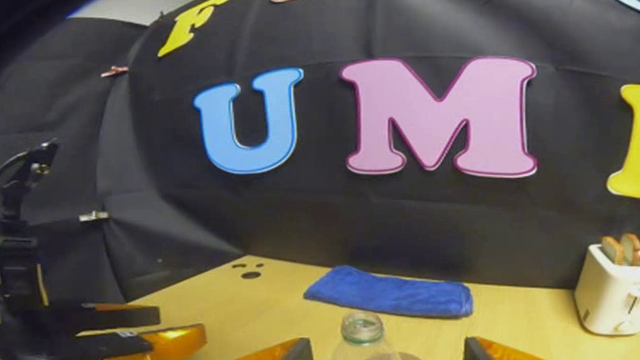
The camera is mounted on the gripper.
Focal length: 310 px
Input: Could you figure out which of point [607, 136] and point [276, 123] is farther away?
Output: Looks like point [276, 123].
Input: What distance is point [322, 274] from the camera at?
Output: Around 76.0 cm.
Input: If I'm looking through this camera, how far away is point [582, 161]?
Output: It's 44.7 cm away.
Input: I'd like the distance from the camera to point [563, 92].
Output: 44.5 cm, roughly.
